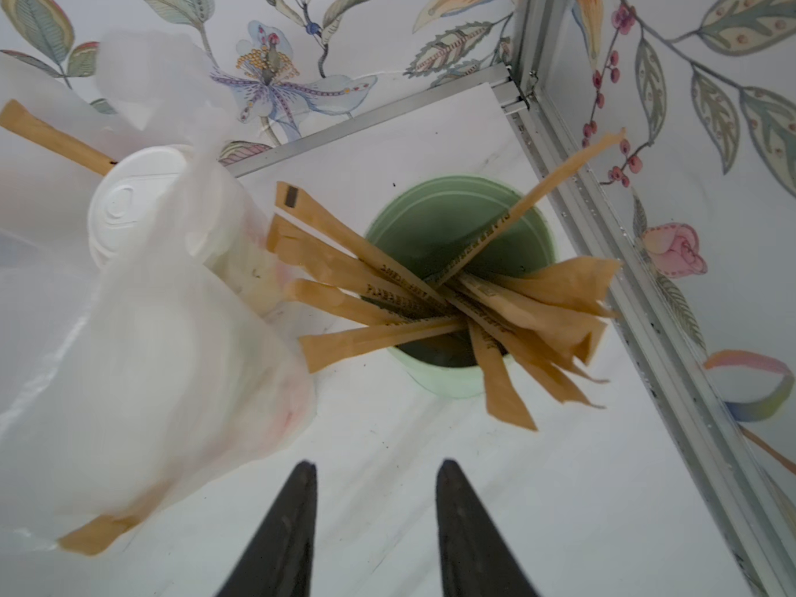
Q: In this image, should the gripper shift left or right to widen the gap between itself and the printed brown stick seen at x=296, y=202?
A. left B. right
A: B
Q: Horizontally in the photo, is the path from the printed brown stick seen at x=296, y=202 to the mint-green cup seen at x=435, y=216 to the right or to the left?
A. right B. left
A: A
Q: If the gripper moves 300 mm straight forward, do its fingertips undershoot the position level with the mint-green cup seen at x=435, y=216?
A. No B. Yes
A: A
